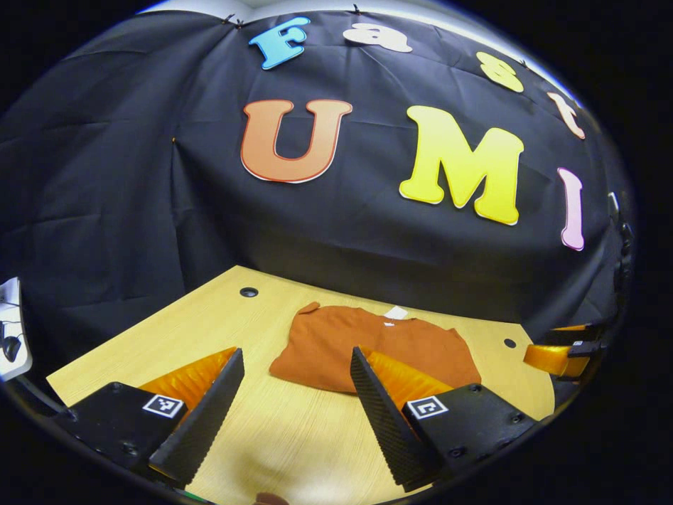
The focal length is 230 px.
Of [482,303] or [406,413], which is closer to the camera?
[406,413]

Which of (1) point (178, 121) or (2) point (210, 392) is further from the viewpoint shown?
(1) point (178, 121)

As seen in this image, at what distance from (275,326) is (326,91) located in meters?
0.713

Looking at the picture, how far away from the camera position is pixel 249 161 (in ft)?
1.848

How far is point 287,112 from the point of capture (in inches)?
20.39

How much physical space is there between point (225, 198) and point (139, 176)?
0.330m

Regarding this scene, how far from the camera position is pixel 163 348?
0.309m

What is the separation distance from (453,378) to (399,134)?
625 millimetres

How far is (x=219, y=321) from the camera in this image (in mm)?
443

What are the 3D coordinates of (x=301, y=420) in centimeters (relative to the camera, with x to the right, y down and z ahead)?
(-3.9, 28.4, 24.8)

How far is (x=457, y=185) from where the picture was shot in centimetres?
48.2

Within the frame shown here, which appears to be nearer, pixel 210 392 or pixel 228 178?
pixel 210 392

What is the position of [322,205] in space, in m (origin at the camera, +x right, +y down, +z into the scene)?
(-0.034, -0.133, 0.561)

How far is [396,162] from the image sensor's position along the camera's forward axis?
49.7 centimetres

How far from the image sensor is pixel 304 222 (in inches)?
23.06

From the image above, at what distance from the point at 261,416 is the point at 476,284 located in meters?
0.643

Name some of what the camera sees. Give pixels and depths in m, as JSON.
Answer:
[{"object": "bench", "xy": [149, 331], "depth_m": 0.335}]

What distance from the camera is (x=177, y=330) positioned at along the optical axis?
37.3 cm
